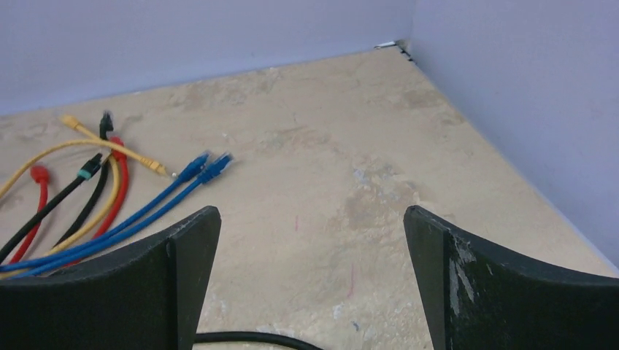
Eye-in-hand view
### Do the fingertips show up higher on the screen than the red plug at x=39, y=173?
No.

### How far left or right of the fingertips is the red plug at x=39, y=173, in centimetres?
Roughly 29.6cm left for the red plug at x=39, y=173.

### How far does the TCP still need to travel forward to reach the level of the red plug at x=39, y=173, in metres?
Roughly 0.155m.

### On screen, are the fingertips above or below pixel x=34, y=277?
The fingertips appear above pixel x=34, y=277 in the photo.

